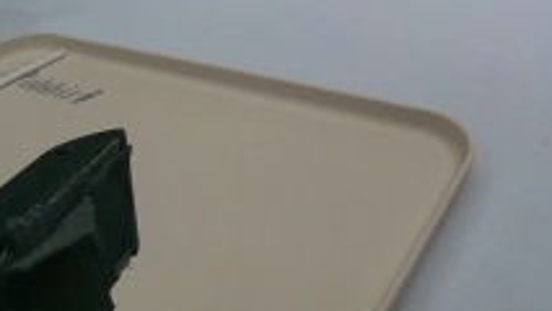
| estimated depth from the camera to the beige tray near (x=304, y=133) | 30.9 centimeters |
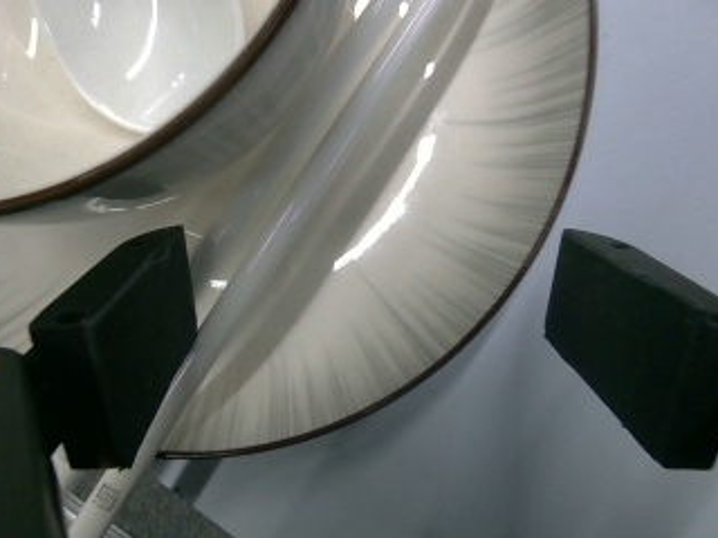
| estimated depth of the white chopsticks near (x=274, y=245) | 12.8 centimeters |
